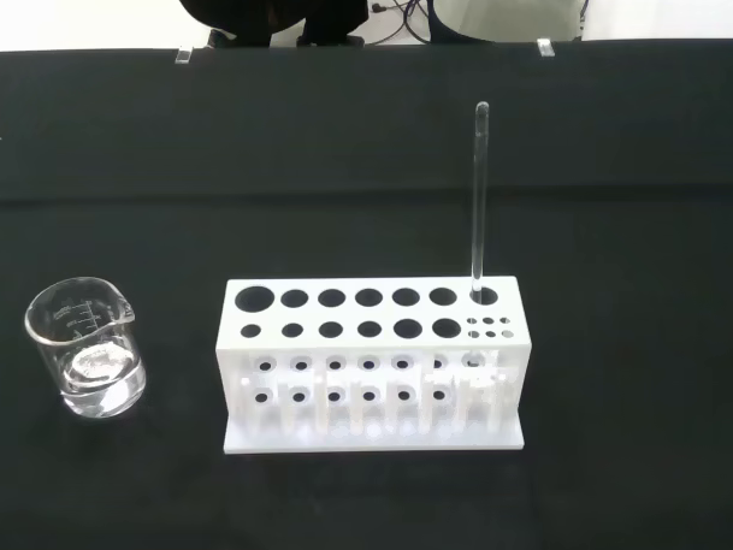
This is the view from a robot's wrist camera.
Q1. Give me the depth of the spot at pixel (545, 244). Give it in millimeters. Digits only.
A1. 740

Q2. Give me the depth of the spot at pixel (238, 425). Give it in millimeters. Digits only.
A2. 576

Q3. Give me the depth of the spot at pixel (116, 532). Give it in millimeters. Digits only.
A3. 522

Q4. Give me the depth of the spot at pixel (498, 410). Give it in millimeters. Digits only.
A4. 557

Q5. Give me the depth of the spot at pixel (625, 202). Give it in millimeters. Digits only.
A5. 788

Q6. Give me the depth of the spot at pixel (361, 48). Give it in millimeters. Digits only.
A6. 1042

